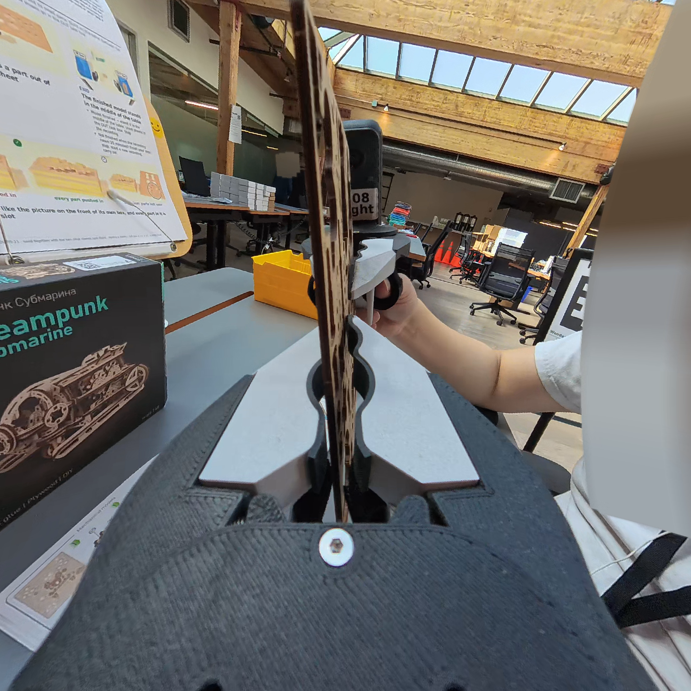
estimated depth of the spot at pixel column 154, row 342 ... 290 millimeters
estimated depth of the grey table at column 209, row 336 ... 507 millimeters
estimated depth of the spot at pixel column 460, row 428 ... 77 millimeters
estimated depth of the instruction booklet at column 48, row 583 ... 184 millimeters
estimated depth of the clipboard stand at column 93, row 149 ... 349 millimeters
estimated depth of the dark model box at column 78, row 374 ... 222 millimeters
